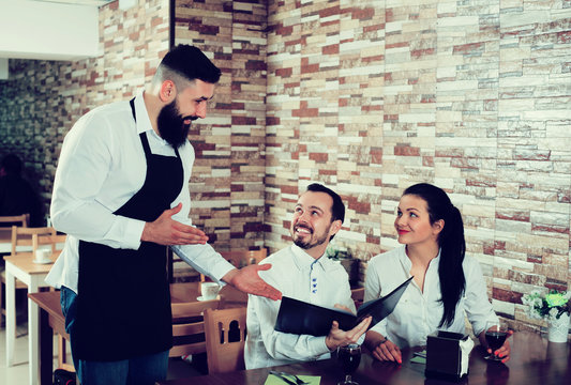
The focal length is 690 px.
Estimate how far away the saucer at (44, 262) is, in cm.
477.0
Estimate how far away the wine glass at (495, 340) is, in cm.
239.3
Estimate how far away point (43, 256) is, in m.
4.762
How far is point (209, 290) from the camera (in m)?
3.660
